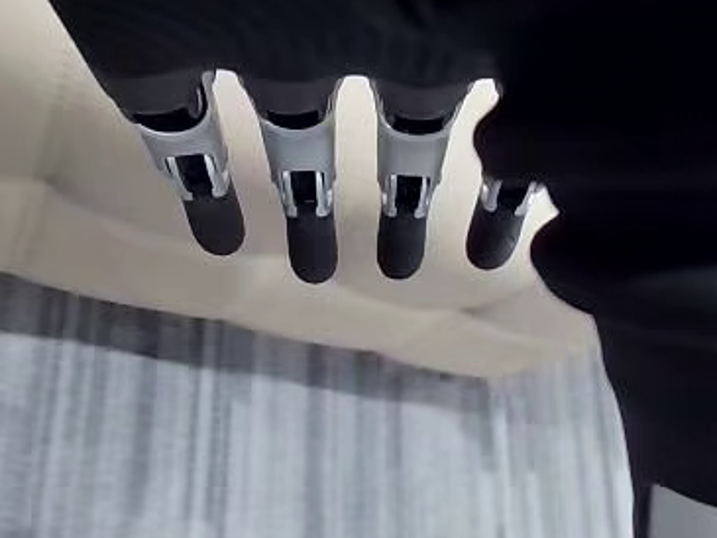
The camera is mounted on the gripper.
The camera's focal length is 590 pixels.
Depth estimate for the spot at pixel (181, 6), please. 0.074 m
What distance is there between the spot at pixel (181, 6) and the spot at pixel (209, 216)? 0.090 m
Can you tell if the spot at pixel (154, 26) is closer to the camera than the spot at pixel (22, 256)? Reply YES or NO. YES
